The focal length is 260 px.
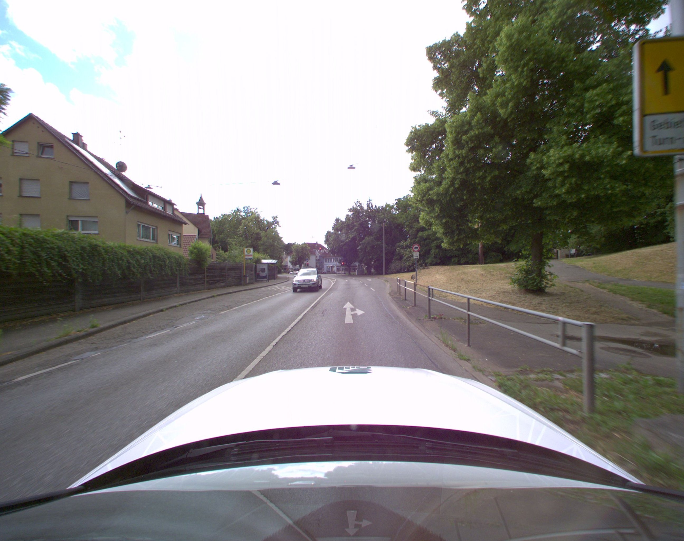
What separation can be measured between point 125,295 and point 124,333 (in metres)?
5.69

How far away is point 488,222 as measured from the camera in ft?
34.8

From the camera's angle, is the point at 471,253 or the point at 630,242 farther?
the point at 471,253

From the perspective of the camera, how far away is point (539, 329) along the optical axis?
6.31 m

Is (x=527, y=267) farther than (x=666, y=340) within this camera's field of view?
Yes

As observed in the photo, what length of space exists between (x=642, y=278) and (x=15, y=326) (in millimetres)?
25062

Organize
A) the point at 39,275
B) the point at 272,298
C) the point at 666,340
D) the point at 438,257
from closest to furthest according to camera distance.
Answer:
the point at 666,340 → the point at 39,275 → the point at 272,298 → the point at 438,257

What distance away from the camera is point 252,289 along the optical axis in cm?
2073

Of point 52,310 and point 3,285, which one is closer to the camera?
point 3,285

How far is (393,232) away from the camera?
51.9 meters

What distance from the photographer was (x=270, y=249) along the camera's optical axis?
136 feet

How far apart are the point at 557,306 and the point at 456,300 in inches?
131

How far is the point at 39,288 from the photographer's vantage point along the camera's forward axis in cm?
744

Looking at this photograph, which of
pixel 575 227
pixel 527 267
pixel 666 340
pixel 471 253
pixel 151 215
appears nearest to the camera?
pixel 666 340

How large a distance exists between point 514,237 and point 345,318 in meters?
7.47

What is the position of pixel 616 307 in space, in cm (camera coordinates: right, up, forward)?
(902, -129, 856)

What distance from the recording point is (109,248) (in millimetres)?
9495

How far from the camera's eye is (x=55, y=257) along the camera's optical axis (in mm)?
7501

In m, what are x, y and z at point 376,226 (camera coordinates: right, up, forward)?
(6.23, 8.75, 53.53)

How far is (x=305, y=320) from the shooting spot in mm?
7905

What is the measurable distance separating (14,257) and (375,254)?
47.2m

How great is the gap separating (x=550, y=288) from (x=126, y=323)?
15.9 meters

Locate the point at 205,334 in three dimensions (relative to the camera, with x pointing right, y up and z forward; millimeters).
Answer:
(-3489, -1606, 6338)
